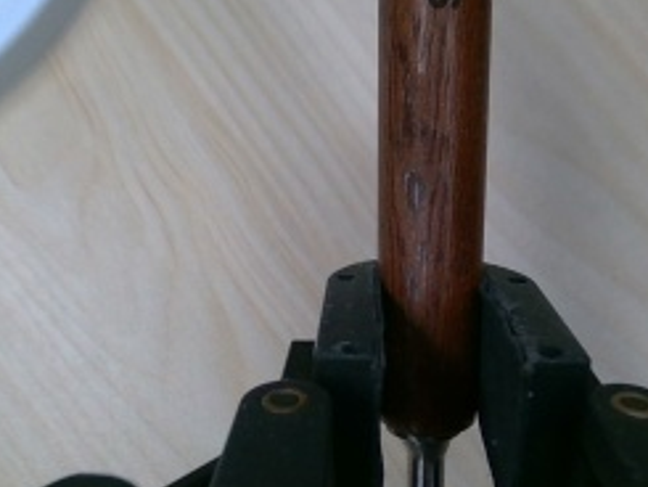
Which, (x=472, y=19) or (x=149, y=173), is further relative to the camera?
(x=149, y=173)

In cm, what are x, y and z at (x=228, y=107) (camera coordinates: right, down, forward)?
(-2.9, -4.2, 18.1)

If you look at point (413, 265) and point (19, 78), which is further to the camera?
point (19, 78)

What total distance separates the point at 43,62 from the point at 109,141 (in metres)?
0.034

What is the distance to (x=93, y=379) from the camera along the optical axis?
6.53 inches

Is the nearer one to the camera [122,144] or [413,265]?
[413,265]

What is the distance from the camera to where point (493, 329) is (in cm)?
8.5

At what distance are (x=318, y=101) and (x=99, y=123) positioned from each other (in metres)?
0.067

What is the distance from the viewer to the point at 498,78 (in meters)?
0.179

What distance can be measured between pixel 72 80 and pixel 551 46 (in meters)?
0.150

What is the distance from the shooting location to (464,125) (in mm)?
87

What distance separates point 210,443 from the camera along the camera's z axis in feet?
0.528

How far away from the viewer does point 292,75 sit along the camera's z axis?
7.18 inches

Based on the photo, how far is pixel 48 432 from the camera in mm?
164

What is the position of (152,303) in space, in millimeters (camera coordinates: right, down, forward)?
(-49, 17, 170)

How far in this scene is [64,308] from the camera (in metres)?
0.170

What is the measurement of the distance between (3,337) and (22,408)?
0.021 metres

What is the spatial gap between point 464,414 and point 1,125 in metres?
0.163

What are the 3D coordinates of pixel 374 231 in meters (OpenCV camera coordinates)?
(0.015, -0.003, 0.171)

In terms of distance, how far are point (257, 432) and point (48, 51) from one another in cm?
16.5

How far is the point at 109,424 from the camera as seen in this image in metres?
0.163
